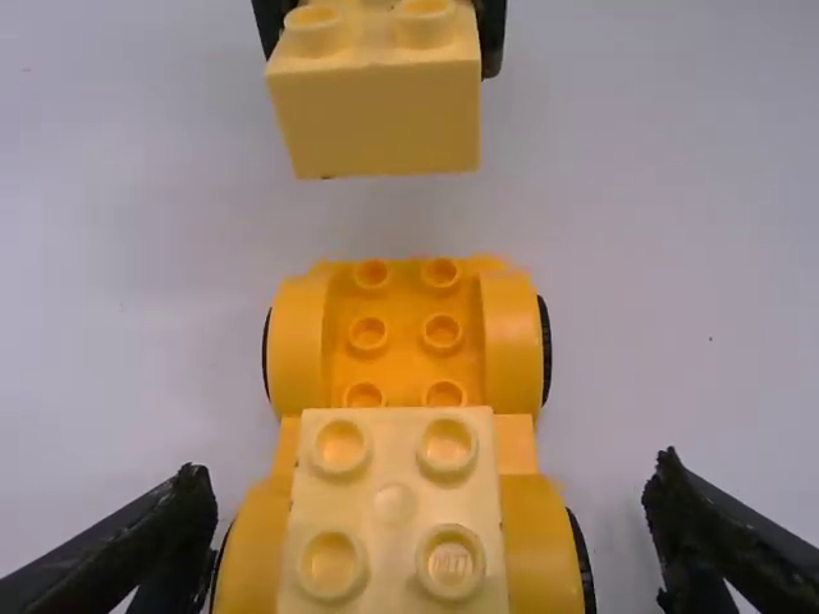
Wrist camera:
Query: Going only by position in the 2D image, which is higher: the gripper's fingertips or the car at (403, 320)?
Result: the car at (403, 320)
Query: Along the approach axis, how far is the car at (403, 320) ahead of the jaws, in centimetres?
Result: roughly 2.9 cm
